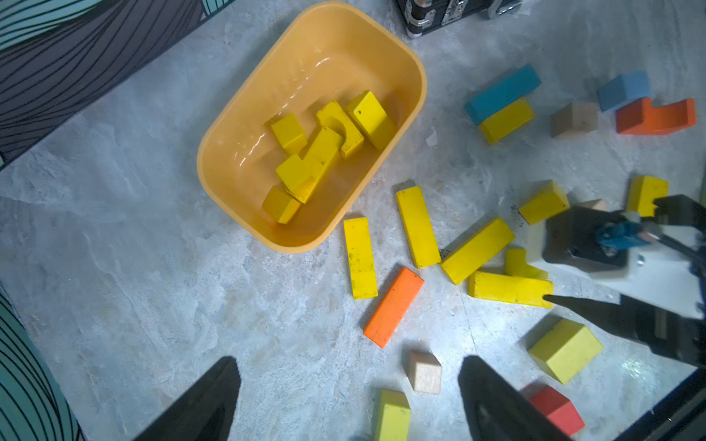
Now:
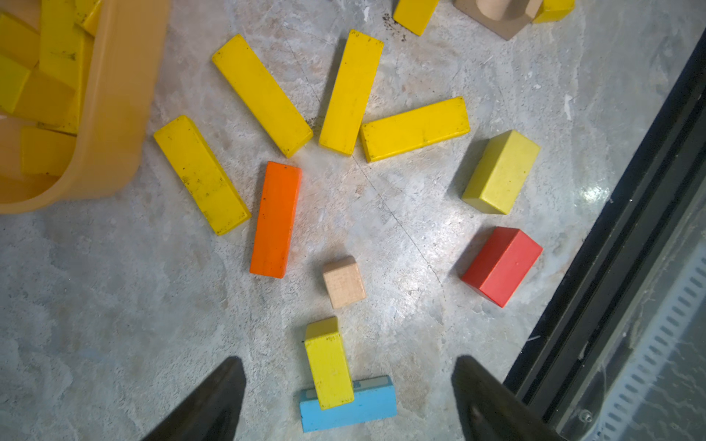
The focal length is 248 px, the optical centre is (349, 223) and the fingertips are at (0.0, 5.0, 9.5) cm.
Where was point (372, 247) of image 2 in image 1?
[450, 355]
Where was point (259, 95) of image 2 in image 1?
[417, 224]
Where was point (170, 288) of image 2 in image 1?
[304, 316]
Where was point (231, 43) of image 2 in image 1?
[412, 189]
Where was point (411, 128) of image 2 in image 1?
[509, 288]
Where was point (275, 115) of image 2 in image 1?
[421, 240]
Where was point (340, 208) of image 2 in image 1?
[437, 316]
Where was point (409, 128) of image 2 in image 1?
[508, 287]
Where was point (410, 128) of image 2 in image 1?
[508, 288]
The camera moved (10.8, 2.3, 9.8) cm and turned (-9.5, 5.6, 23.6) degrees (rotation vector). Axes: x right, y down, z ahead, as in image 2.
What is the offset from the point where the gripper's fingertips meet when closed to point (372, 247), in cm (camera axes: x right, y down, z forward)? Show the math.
Match in image 1: (450, 355)
Lens distortion: small
With the camera's turn undone = (450, 355) rotated by (9.5, -5.6, -23.6) degrees = (450, 262)
Shift in x = 450 - 372 = 78 px
Pixels from centre = 450 - 349 = 101 px
Depth = (focal length * move right - pixels from centre * move ahead) / shift = (248 * 10.8 - 101 * 9.8) / 78 = (2678.4 - 989.8) / 78 = 1688.6 / 78 = 21.6 cm
Right of the camera = (x - centre x) * depth / focal length = (372 - 349) * 21.6 / 248 = 2.0 cm
Down from the camera = (y - centre y) * depth / focal length = (247 - 223) * 21.6 / 248 = 2.1 cm
From the fingertips = (right, down, depth) - fingertips = (2.0, 2.1, 21.6) - (0.0, 5.0, 9.5) = (2.0, -2.9, 12.1) cm
Between the fingers? no
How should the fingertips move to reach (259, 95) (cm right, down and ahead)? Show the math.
Match in image 1: (417, 224)
Lens distortion: small
With the camera's turn undone = (417, 224) rotated by (9.5, -5.6, -23.6) degrees = (380, 161)
Shift in x = 380 - 259 = 121 px
Pixels from centre = 380 - 349 = 31 px
Depth = (focal length * move right - pixels from centre * move ahead) / shift = (248 * 10.8 - 31 * 9.8) / 121 = (2678.4 - 303.8) / 121 = 2374.6 / 121 = 19.6 cm
Right of the camera ≈ -7.1 cm
Down from the camera ≈ -9.5 cm
From the fingertips = (right, down, depth) - fingertips = (-7.1, -9.5, 19.6) - (0.0, 5.0, 9.5) = (-7.1, -14.5, 10.1) cm
Between the fingers? no
